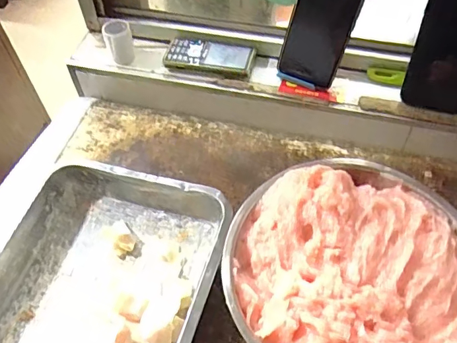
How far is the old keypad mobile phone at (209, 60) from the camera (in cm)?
66.8
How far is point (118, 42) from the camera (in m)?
0.656
